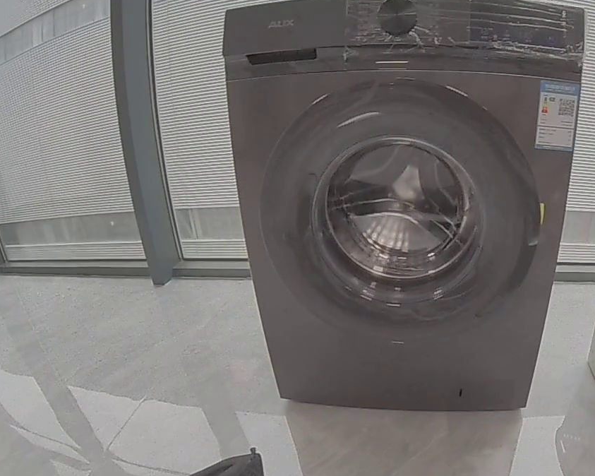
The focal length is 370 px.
Between pixel 176,265 and pixel 290,82, what's the distance?
A) 1309mm B) 5208mm C) 2611mm
A
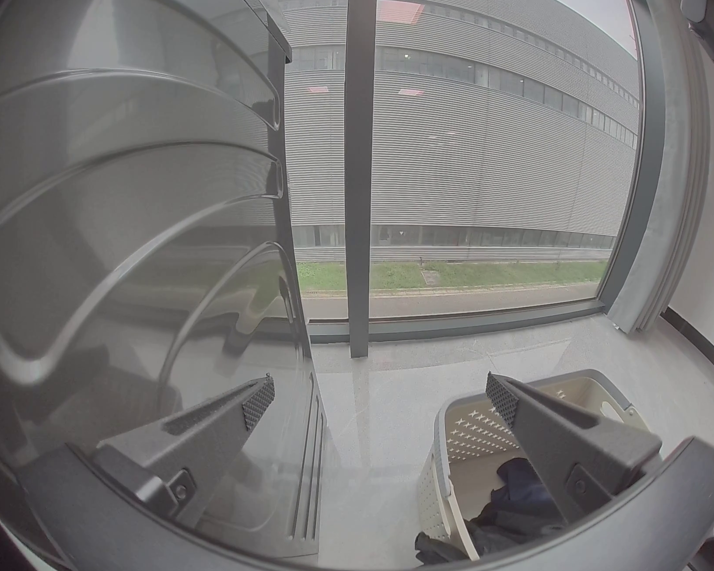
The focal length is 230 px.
Between pixel 420,145 and pixel 439,312, what's the distance?
A) 669mm B) 333mm
A
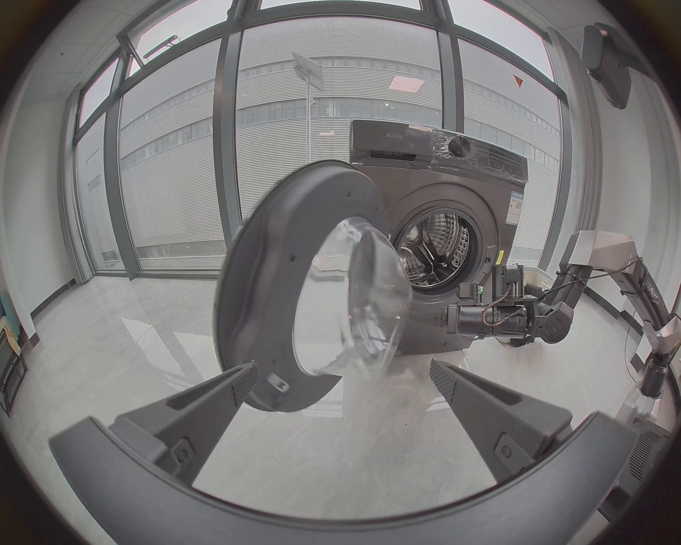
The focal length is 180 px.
Between pixel 451,340 and pixel 481,356, what's the distance?
A) 660mm B) 383mm C) 222mm
C
